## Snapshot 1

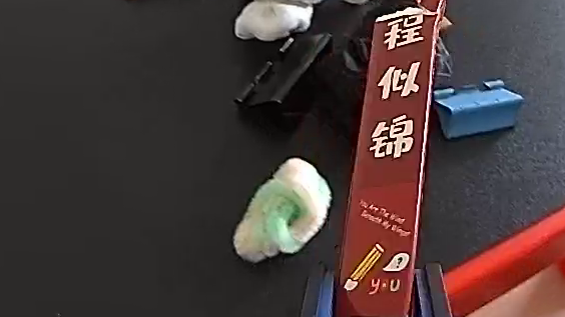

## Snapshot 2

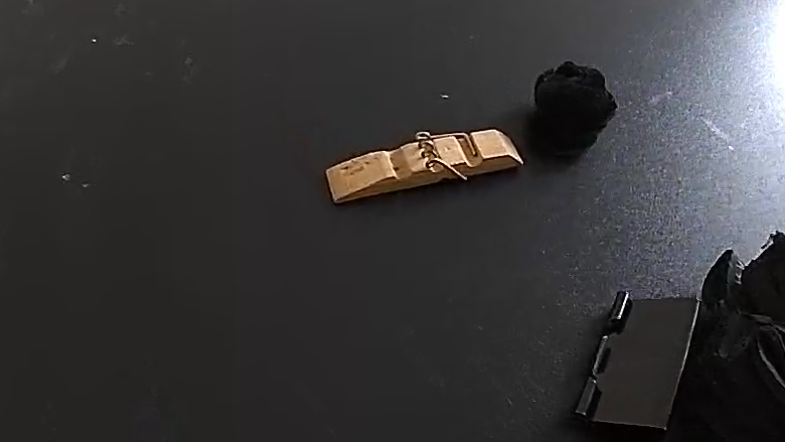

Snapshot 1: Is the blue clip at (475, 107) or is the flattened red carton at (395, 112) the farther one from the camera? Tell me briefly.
The blue clip, I'd say.
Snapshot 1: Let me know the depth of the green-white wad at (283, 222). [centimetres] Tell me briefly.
It's 19.7 cm away.
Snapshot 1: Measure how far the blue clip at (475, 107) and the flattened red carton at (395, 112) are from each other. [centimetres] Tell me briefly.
About 10.5 cm apart.
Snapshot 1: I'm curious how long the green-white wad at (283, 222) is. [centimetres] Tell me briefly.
Roughly 3.8 cm.
